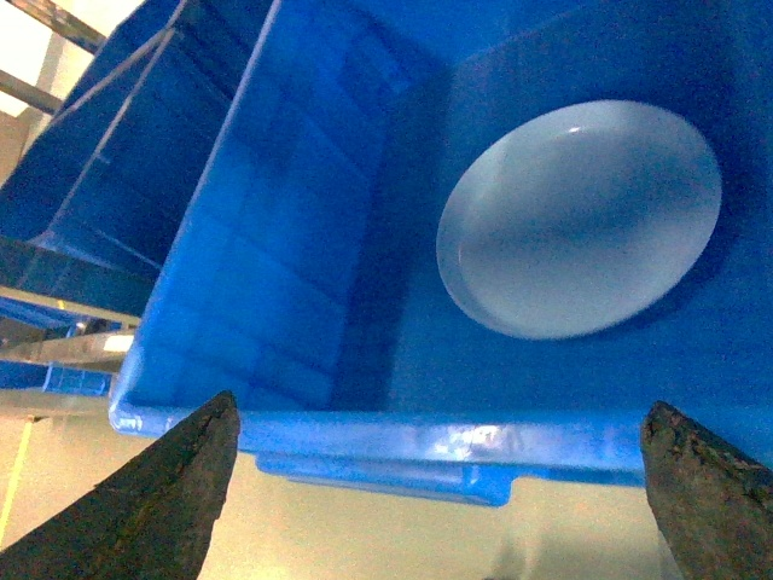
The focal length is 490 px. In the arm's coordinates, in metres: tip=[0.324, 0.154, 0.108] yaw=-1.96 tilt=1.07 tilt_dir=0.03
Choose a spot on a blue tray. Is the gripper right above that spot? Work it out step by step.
Blue tray: at (483, 375)
Where the gripper would land: (533, 437)
Error right in the picture ≈ -0.096 m
Error up in the picture ≈ 0.068 m
Picture right, in the arm's axes = (cos(yaw), sin(yaw)) = (cos(-1.96), sin(-1.96)) = (-0.379, -0.925)
Picture up, in the arm's axes = (-sin(yaw), cos(yaw)) = (0.925, -0.379)
Move = error right * picture right + error up * picture up = -0.096 * (-0.379, -0.925) + 0.068 * (0.925, -0.379) = (0.099, 0.063) m
New position = tip + move = (0.324, 0.154) + (0.099, 0.063) = (0.423, 0.217) m
Distance to move = sqrt(0.099^2 + 0.063^2) = 0.117 m
Lined up (within 0.02 m)? 0.117 >= 0.02, so no
